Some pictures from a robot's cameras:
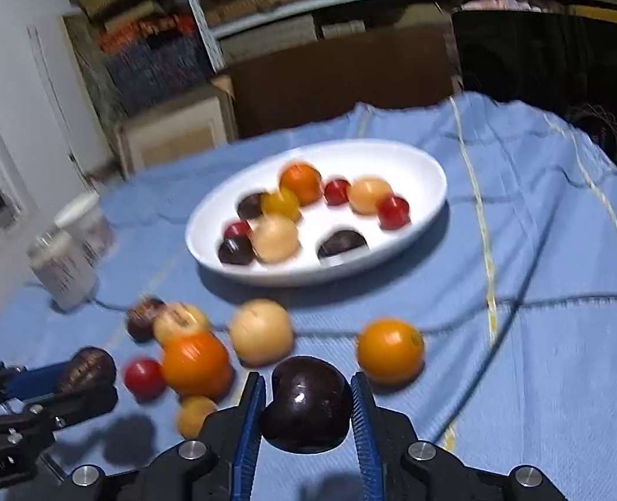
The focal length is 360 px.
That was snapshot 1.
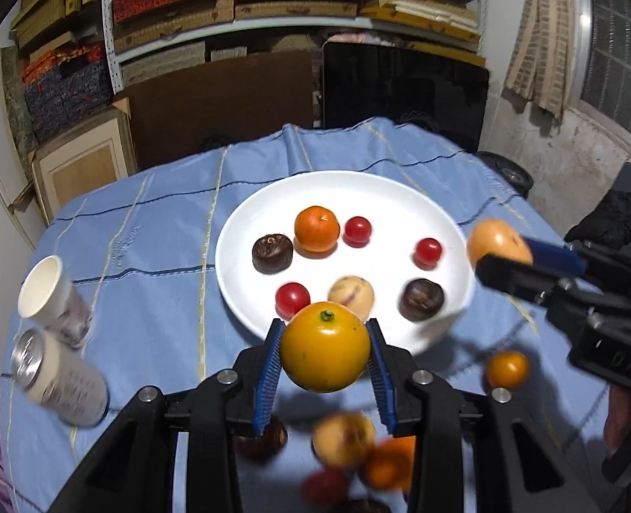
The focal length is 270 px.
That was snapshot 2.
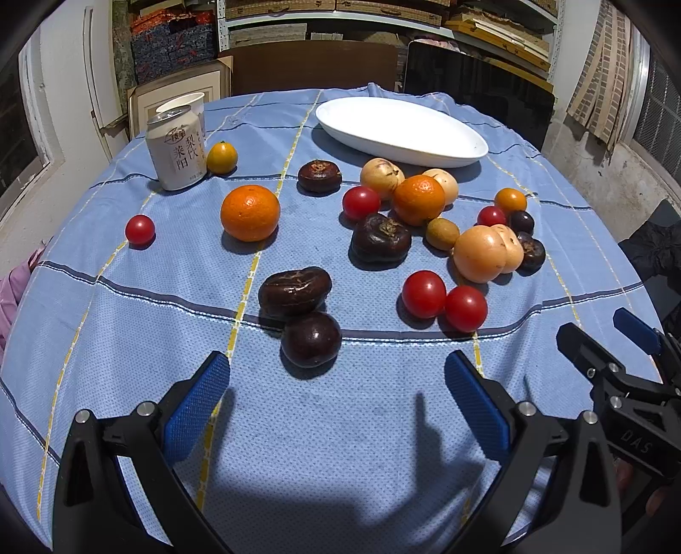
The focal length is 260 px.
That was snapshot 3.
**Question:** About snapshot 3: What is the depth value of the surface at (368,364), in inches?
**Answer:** About 5.8 inches.

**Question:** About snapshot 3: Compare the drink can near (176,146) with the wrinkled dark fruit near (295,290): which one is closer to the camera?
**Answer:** The wrinkled dark fruit.

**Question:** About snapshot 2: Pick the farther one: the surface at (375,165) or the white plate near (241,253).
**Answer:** The surface at (375,165).

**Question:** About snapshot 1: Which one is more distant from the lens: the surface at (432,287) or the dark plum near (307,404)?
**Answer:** The surface at (432,287).

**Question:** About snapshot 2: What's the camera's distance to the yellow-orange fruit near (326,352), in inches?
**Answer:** About 3.5 inches.

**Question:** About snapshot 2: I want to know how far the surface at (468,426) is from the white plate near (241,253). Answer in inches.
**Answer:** About 9.7 inches.

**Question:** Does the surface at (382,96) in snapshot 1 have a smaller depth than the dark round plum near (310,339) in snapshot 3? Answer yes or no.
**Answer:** No.

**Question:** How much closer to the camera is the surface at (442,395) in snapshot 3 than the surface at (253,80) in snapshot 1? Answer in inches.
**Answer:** 45.7 inches.

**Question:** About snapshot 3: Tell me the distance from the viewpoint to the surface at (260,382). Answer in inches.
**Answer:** About 5.4 inches.

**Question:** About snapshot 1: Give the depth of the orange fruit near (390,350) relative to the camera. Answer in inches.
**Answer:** About 7.0 inches.

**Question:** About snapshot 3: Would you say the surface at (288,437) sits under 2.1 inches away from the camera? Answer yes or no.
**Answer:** No.

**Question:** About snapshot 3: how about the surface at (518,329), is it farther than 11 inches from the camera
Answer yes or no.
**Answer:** No.

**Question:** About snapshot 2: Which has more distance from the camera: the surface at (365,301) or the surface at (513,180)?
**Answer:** The surface at (513,180).

